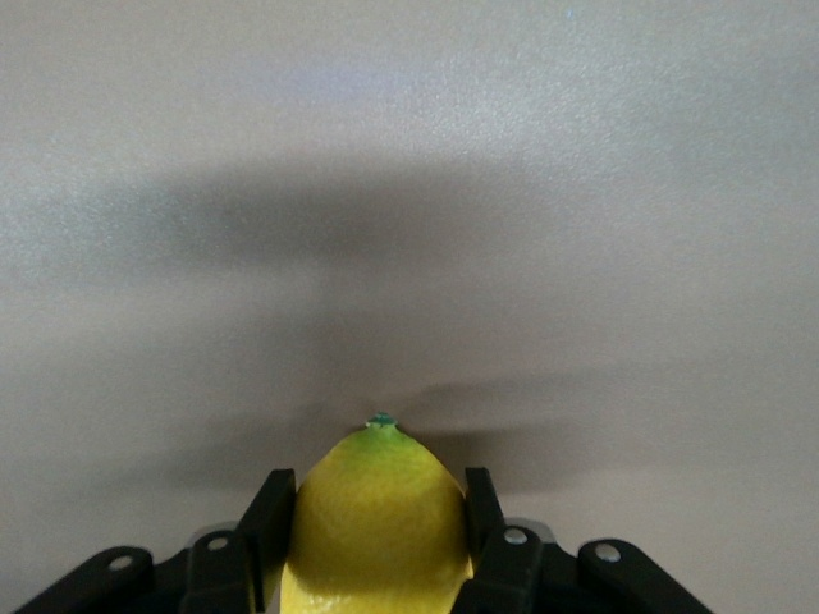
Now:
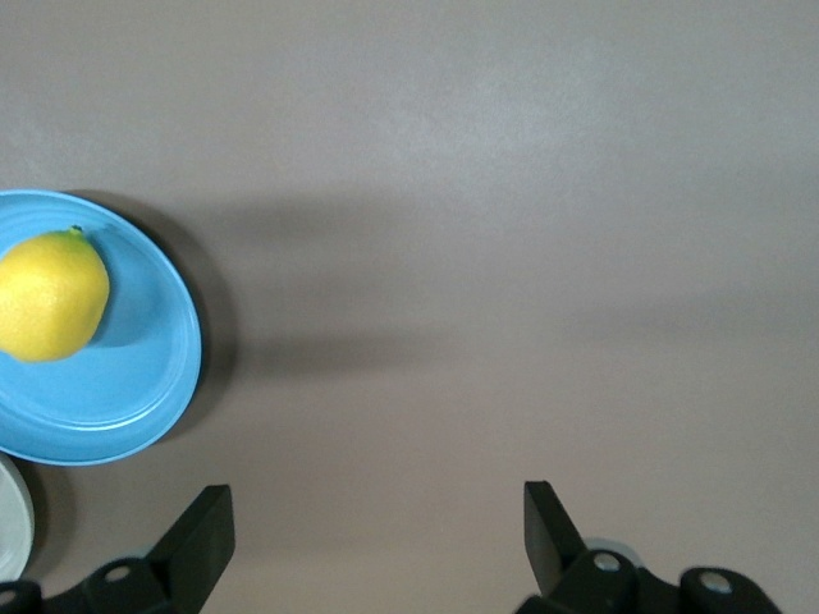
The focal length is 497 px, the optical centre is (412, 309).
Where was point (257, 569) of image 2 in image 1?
out of view
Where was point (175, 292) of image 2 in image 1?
out of view
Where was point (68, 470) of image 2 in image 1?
out of view
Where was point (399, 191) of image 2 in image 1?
[169, 277]
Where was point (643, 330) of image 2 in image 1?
[744, 514]
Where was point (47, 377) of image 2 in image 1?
out of view
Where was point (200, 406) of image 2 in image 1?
out of view
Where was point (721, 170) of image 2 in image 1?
out of view
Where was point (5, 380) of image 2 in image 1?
out of view
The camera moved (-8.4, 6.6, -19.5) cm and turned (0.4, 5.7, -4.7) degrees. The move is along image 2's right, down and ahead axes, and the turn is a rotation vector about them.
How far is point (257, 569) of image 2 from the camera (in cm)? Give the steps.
Match in image 1: out of view, so can't triangulate
Estimated depth ≈ 42.1 cm
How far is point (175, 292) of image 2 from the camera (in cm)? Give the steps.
Match in image 1: out of view, so can't triangulate
Estimated depth ≈ 34.8 cm
